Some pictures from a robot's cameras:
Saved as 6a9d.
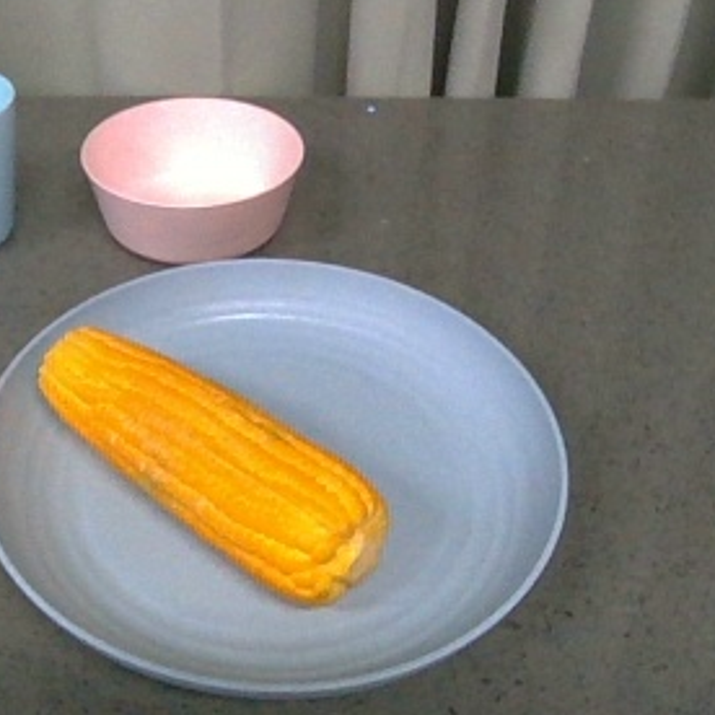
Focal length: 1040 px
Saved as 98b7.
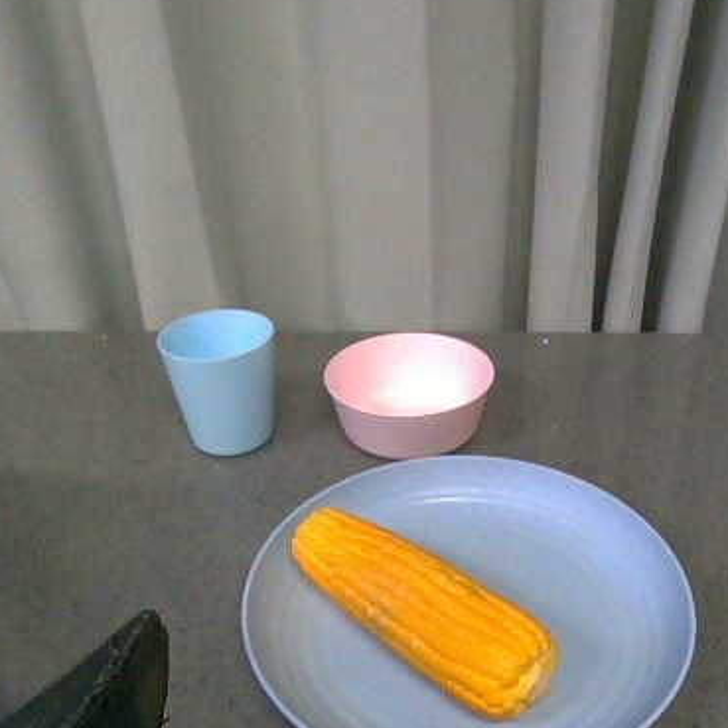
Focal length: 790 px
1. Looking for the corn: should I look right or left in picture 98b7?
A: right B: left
A
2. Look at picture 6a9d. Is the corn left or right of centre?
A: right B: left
B
